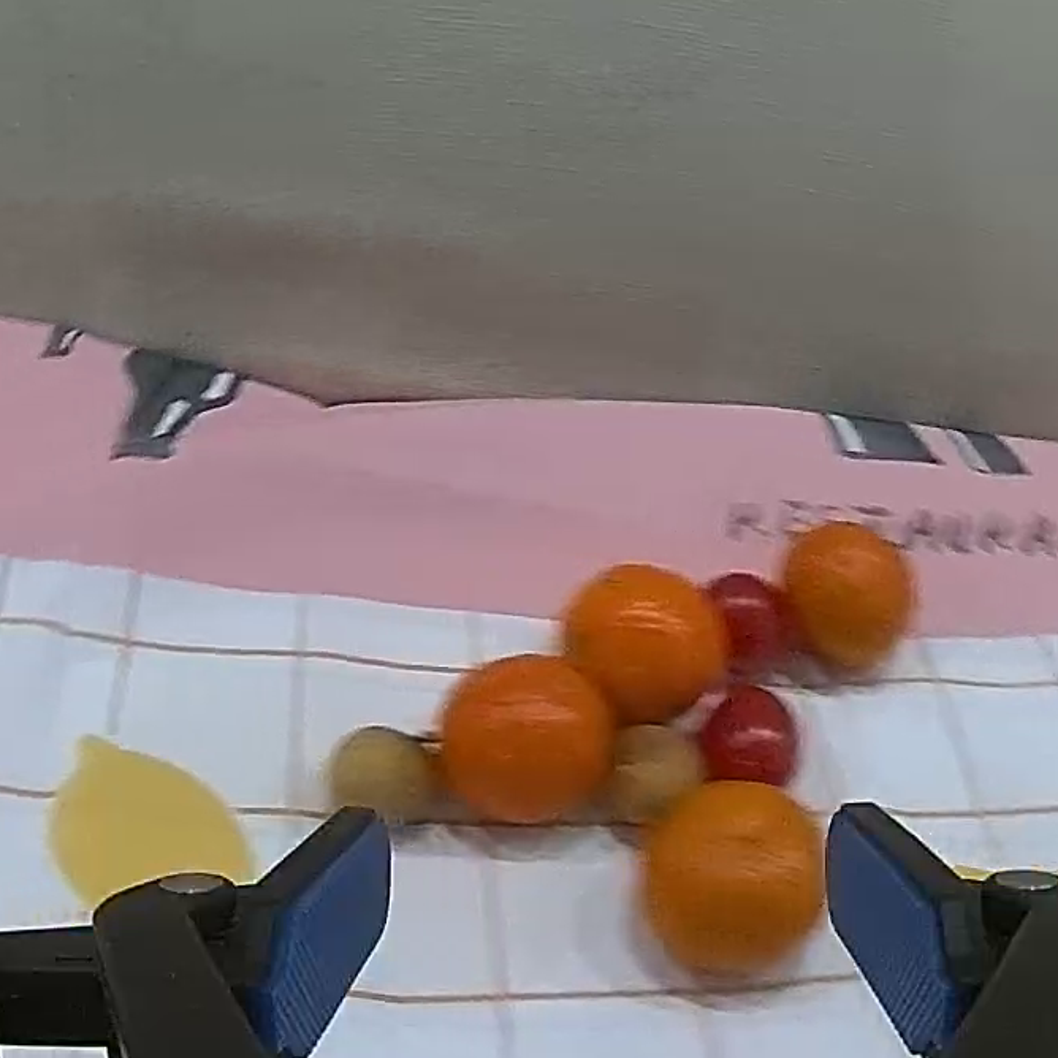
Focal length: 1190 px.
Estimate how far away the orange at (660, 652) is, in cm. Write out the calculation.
True size: about 4.2 cm
Edges: (596, 578), (700, 698)
Size in the image = sqrt((700 - 596)^2 + (698 - 578)^2) = 159 px
Depth = focal length * true size / size in the image = 1190 * 4.2 / 159 = 31.4 cm
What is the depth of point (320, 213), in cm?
39.3
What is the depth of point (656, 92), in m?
0.392
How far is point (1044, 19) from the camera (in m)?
0.403
